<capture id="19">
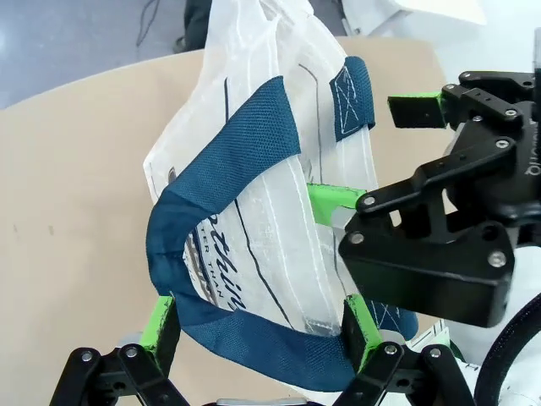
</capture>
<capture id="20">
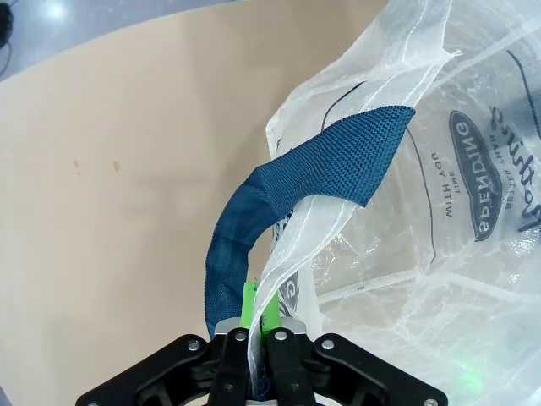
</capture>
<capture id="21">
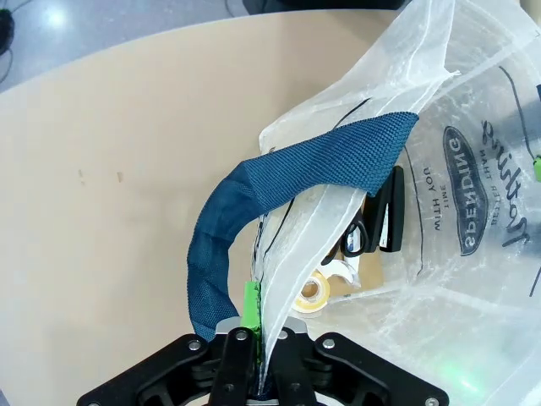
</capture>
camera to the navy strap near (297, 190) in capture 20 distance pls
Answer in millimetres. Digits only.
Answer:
118
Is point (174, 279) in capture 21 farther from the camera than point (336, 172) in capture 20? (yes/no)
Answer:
yes
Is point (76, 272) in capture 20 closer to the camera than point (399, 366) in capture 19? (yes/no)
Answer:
no
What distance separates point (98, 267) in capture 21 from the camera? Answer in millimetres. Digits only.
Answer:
354
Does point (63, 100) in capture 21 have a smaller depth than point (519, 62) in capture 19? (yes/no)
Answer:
yes
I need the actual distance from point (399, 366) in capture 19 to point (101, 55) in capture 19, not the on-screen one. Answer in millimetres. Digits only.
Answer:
1554
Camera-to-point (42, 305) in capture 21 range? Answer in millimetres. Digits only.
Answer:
333
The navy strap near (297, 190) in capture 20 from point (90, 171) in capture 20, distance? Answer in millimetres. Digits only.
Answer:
336
